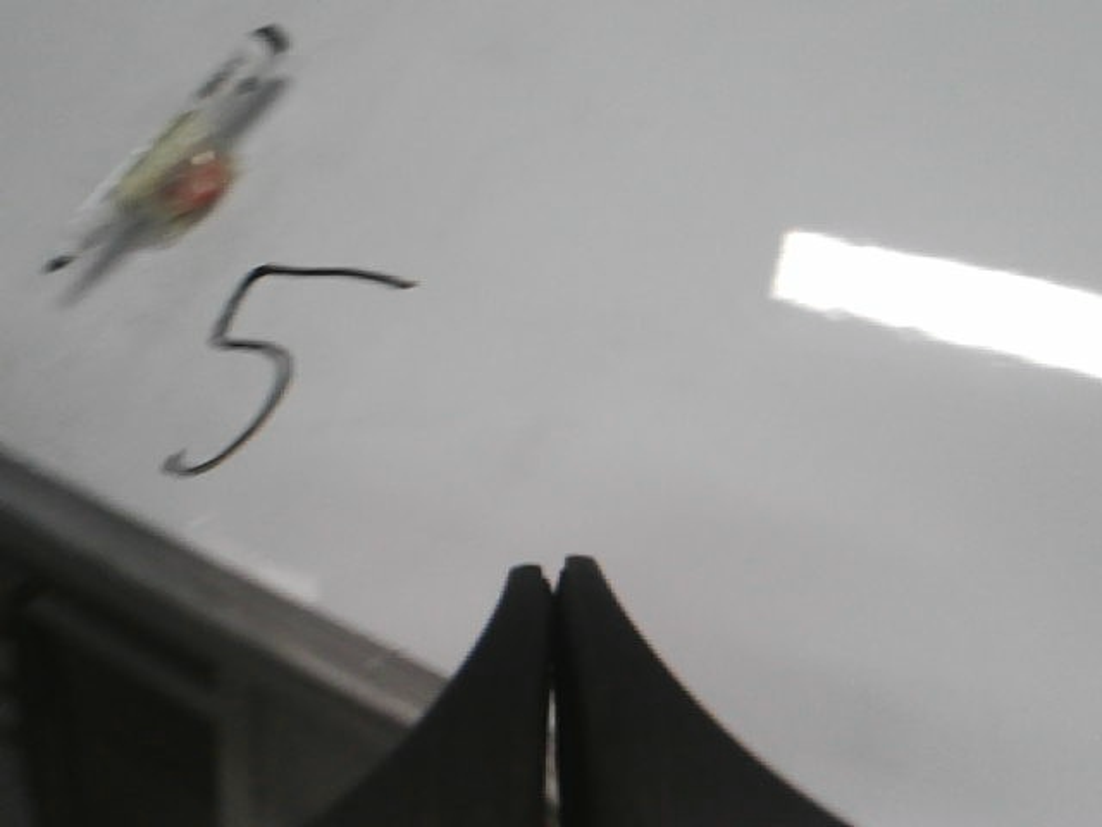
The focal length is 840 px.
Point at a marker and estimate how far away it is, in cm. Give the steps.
Pixel: (190, 138)
Opposite edges: (73, 261), (288, 46)
Apparent size = √((288 - 73)² + (261 - 46)²) = 304 px
Physical size ≈ 13.5 cm
Depth = focal length · physical size / apparent size = 840 · 13.5 / 304 = 37.3 cm
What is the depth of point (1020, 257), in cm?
27.2
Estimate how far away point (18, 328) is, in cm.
37.4
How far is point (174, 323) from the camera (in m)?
0.352
